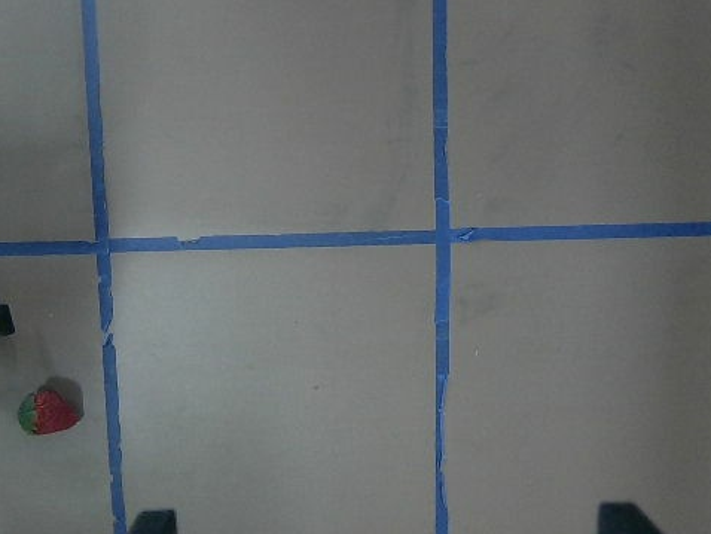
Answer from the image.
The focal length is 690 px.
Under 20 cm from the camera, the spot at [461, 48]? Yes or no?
No.
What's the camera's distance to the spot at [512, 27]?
47.8 cm.
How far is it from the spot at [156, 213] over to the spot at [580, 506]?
37.7 cm.
